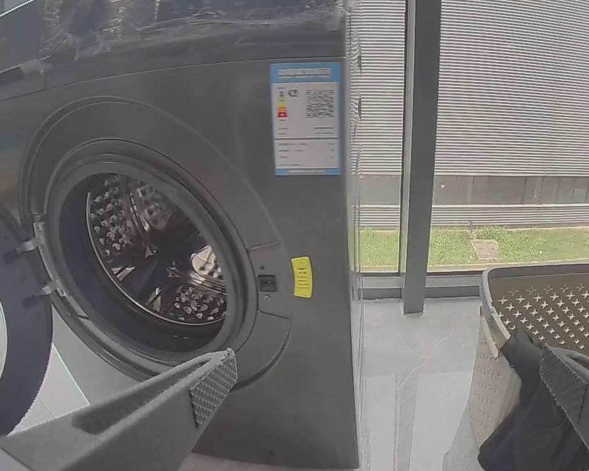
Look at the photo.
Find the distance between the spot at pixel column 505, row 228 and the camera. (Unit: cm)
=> Around 95.1 centimeters
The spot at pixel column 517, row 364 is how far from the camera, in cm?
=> Around 35.5 centimeters
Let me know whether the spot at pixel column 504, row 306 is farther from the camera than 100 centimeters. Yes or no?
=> No
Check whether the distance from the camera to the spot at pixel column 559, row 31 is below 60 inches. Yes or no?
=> Yes
